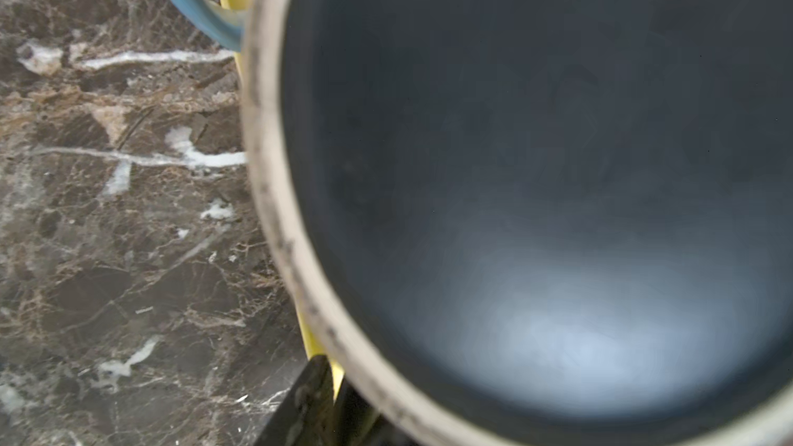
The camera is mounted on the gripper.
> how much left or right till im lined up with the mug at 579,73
0.025 m right
